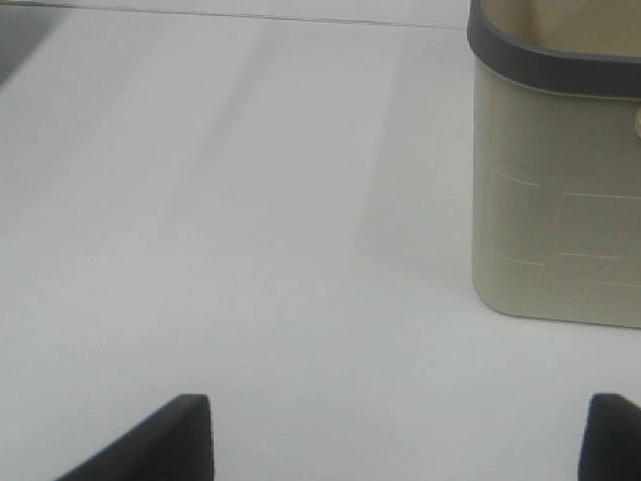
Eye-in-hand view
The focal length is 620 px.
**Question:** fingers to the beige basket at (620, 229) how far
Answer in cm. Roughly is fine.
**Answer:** 26

